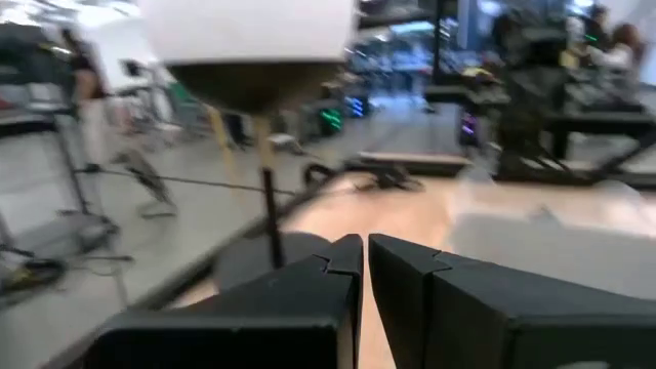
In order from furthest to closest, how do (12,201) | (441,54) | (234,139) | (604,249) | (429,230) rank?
(234,139)
(12,201)
(441,54)
(429,230)
(604,249)

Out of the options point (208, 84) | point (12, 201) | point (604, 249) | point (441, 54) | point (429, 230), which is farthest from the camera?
point (12, 201)

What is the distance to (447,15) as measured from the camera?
1231 mm

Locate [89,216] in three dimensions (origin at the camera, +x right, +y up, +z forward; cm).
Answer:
(-194.8, -23.0, 265.5)

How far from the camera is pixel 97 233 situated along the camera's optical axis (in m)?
2.513

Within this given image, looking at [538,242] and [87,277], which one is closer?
[538,242]

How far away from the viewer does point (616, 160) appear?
60.7 centimetres

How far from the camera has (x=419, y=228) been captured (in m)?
0.522

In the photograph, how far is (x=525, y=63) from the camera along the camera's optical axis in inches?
18.10

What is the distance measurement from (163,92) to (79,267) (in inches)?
127.82

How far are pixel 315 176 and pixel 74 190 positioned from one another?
8.581 feet

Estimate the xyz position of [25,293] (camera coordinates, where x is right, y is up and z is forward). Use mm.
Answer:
(-1762, -607, 1895)

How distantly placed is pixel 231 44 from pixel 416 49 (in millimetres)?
5075

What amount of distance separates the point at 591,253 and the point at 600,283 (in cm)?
3.3

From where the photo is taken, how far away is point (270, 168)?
1.204ft

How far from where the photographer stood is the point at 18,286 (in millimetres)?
1941

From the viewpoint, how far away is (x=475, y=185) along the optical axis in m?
0.670

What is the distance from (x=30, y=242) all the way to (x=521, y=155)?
9.940 ft

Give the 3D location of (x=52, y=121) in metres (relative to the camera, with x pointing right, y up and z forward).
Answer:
(-1.862, 0.448, 2.199)

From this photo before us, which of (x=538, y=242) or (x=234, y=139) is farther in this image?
(x=234, y=139)

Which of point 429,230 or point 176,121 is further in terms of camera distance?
point 176,121

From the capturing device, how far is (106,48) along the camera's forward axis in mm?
4162

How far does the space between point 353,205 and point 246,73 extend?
0.395 m
